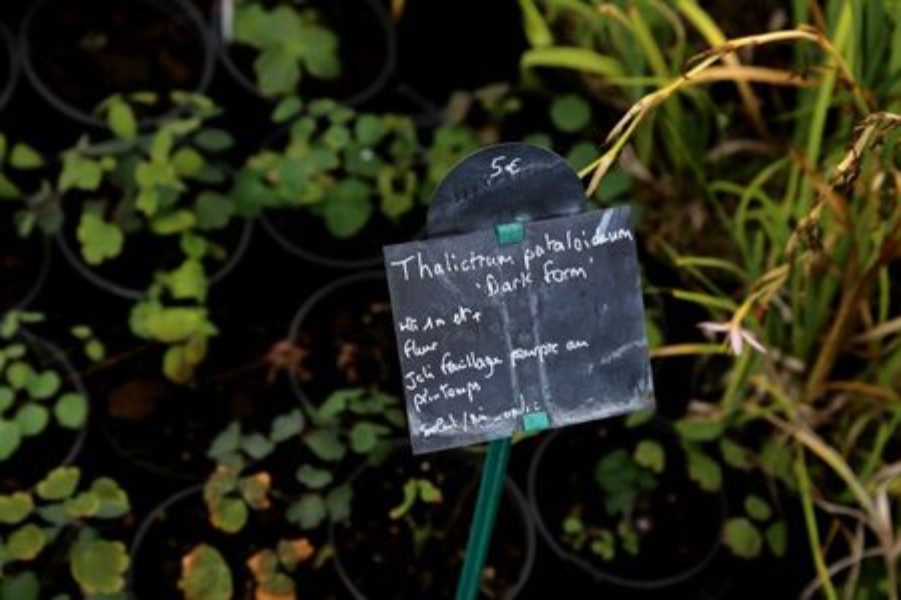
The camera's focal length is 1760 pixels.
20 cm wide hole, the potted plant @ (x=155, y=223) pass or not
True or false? true
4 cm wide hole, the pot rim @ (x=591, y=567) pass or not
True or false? false
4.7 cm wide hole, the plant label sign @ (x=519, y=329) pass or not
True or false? false
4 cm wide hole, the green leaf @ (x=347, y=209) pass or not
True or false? true
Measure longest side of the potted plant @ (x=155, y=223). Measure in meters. 0.151 m
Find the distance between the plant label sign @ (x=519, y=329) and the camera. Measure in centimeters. 69.3 cm
